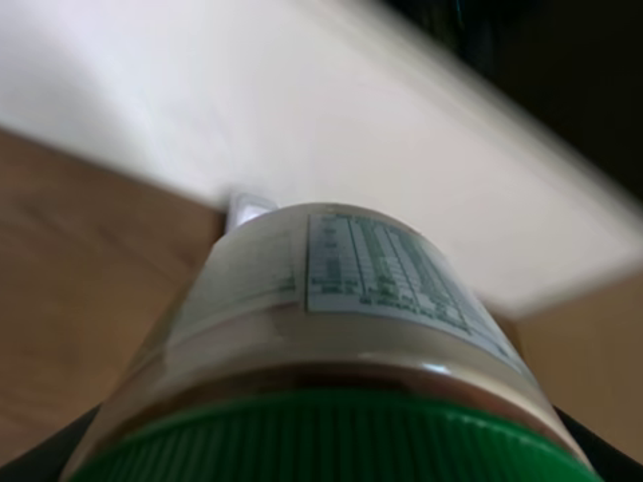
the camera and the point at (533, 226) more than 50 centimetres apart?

yes

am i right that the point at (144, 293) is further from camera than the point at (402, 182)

no

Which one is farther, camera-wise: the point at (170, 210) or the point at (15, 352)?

the point at (170, 210)

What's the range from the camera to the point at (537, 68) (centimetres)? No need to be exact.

57 centimetres

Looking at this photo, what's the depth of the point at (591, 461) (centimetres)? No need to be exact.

6 centimetres

